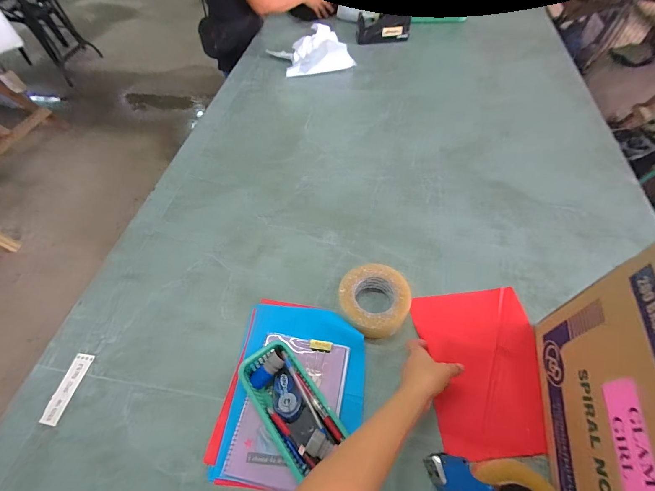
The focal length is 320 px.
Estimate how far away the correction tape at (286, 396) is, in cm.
49.6
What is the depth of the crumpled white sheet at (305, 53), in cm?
118.4
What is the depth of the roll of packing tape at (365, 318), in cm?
59.3
